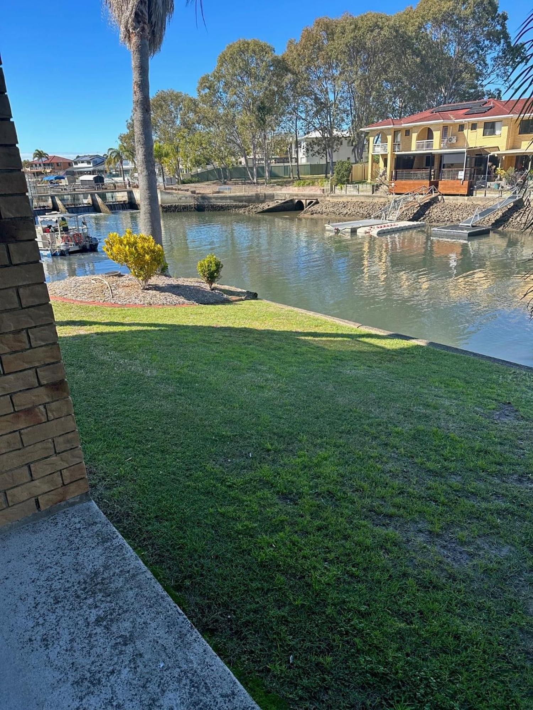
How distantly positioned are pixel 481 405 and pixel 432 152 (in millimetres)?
40483

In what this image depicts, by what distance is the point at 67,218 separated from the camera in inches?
1414

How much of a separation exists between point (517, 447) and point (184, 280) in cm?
1175

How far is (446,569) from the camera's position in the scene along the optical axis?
2816 mm

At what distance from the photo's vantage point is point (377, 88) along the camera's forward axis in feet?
169

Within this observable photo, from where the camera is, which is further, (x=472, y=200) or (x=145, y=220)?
(x=472, y=200)

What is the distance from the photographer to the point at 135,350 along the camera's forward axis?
6.85 m

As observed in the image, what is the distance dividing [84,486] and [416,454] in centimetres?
280

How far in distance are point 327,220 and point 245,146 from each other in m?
27.9

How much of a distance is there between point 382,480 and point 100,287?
1133 cm

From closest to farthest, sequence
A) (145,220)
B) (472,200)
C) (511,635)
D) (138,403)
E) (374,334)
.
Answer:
(511,635)
(138,403)
(374,334)
(145,220)
(472,200)

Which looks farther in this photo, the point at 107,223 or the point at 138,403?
the point at 107,223

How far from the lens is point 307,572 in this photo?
106 inches

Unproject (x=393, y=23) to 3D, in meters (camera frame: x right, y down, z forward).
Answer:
(12.64, -33.06, 47.41)

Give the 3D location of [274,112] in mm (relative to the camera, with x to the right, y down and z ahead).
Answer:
(887, -28149, 55156)

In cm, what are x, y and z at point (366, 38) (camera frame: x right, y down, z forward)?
(1002, -3169, 4759)

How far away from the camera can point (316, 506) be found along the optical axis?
3.33 metres

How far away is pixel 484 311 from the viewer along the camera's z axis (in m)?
15.0

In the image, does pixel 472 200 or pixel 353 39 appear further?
pixel 353 39

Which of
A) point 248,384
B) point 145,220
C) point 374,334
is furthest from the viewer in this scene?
point 145,220

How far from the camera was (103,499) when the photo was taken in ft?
10.8

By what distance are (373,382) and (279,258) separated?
1978cm

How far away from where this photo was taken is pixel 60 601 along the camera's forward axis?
215cm
